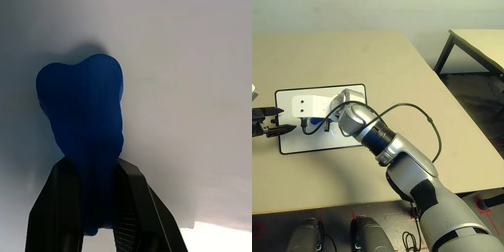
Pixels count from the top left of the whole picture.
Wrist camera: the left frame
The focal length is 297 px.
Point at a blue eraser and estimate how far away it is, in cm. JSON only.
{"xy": [81, 110], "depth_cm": 12.8}
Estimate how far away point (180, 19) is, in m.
0.139
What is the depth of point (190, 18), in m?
0.139
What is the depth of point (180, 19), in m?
0.139
